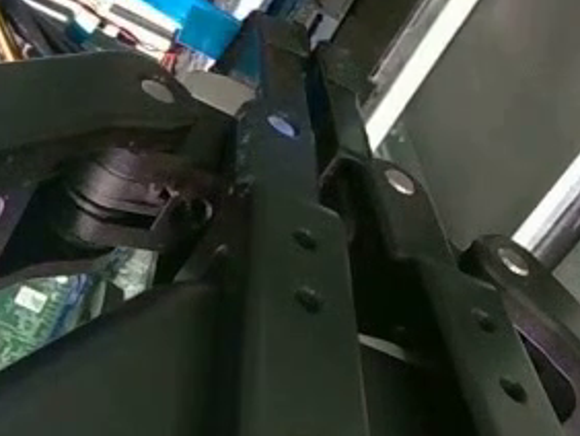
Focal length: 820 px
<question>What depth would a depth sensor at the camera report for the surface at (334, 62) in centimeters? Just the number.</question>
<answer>15.1</answer>
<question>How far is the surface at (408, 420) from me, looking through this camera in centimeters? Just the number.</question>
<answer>8.6</answer>
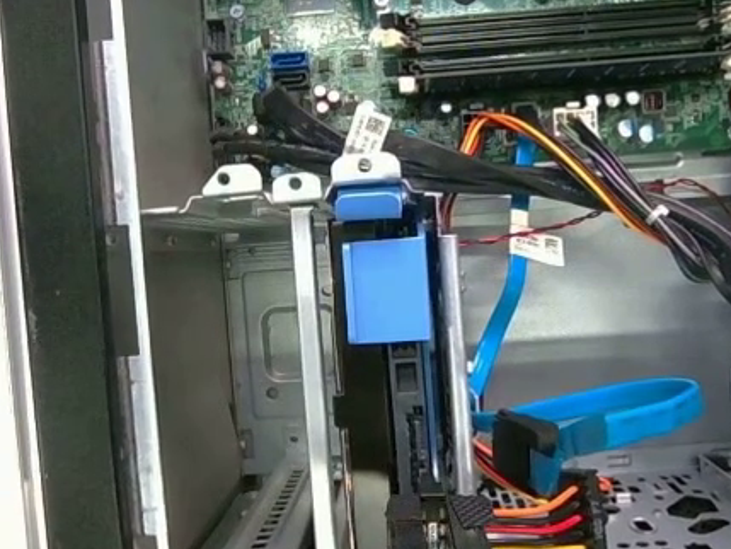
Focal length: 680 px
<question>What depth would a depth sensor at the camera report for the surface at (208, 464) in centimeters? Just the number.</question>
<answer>26.9</answer>
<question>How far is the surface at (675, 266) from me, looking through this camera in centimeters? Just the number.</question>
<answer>32.1</answer>
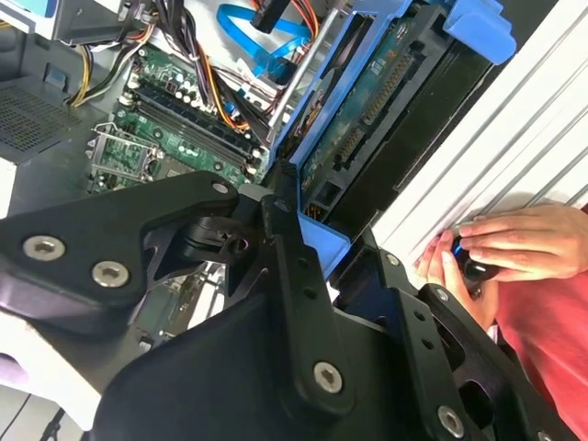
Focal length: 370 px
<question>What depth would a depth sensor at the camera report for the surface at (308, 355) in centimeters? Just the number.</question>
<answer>6.5</answer>
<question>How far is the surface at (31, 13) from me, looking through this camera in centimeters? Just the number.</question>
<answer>22.3</answer>
